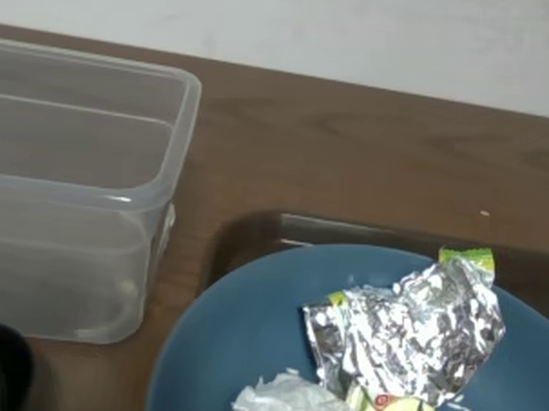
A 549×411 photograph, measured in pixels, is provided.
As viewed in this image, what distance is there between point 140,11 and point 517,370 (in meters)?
0.461

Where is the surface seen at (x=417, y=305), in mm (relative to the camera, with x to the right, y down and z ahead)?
(71, 49, 296)

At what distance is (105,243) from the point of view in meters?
0.250

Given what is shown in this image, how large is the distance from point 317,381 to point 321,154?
224mm

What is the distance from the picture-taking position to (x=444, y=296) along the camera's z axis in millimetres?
295

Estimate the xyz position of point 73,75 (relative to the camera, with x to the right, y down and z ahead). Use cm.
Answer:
(-11.5, -7.5, 33.4)

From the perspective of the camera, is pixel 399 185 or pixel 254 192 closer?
pixel 254 192

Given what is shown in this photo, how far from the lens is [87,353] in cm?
28.9

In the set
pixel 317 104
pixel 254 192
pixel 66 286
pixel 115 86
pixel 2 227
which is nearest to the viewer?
pixel 2 227

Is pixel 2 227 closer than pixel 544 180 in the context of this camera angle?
Yes

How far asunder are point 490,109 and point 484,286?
375mm

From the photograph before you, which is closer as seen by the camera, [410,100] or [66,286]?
[66,286]

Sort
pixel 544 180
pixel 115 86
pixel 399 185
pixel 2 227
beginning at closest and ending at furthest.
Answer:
pixel 2 227, pixel 115 86, pixel 399 185, pixel 544 180

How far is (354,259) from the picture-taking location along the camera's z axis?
30.6 centimetres

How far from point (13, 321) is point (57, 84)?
136 mm

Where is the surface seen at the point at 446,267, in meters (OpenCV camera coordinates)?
(0.087, 0.030, 0.297)

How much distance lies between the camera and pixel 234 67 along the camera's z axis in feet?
1.920

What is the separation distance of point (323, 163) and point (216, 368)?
0.770 feet

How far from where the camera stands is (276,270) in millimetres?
291

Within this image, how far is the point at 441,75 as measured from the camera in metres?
0.594

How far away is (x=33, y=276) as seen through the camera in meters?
0.264

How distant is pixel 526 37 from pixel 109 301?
48.6 cm

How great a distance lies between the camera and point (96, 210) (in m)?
0.239
